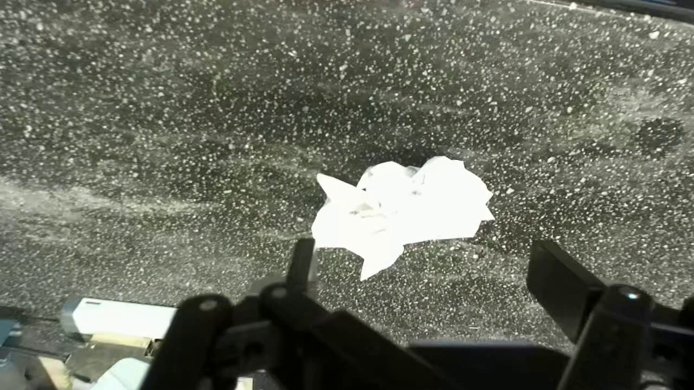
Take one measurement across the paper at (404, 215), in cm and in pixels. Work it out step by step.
Physical size: about 13.3 cm
Edge pixels: (312, 231), (488, 201)
Size in pixels = sqrt((488 - 312)^2 + (231 - 201)^2) = 179 px
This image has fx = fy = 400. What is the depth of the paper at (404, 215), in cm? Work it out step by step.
Depth = focal length * physical size / size in pixels = 400 * 13.3 / 179 = 29.7 cm
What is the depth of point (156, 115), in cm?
28.4
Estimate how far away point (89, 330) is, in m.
0.412
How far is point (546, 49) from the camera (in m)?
0.246
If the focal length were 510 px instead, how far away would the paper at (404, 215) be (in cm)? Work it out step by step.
Depth = focal length * physical size / size in pixels = 510 * 13.3 / 179 = 37.9 cm
